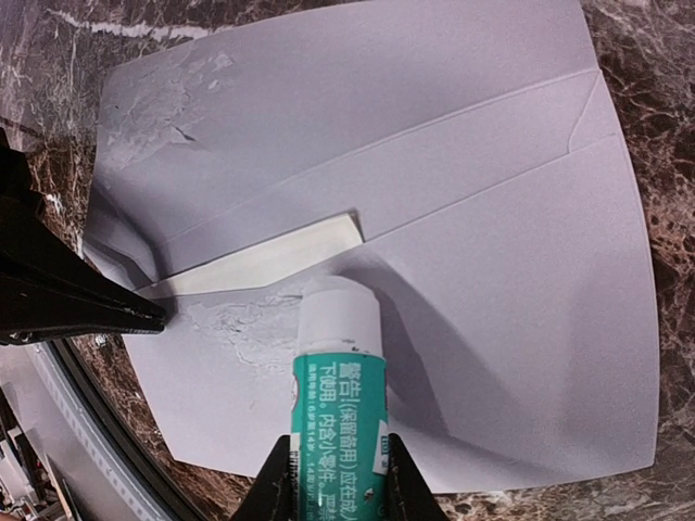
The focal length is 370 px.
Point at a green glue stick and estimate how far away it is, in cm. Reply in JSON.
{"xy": [339, 442], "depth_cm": 7.0}
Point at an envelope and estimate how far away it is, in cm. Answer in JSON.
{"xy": [454, 124], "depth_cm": 8.4}
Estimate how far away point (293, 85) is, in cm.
10.0
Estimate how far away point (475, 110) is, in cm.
8.1
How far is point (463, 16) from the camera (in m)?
0.08
